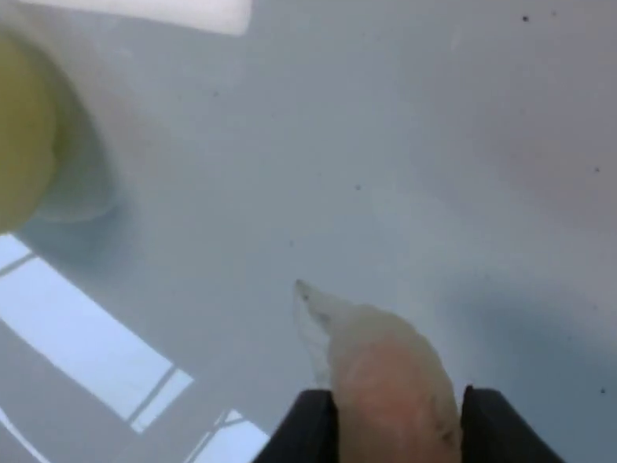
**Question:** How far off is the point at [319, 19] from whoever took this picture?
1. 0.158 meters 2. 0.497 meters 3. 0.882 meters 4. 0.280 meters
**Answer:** 1

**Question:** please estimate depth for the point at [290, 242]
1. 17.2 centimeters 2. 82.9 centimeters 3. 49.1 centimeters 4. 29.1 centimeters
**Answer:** 1

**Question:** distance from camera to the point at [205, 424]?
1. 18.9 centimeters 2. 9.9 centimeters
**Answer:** 1

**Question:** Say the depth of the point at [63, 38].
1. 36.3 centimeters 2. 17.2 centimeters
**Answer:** 2

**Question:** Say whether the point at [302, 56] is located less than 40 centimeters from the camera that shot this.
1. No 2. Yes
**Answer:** 2

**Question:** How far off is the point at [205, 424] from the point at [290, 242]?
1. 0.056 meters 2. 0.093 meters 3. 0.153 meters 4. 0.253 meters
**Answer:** 1

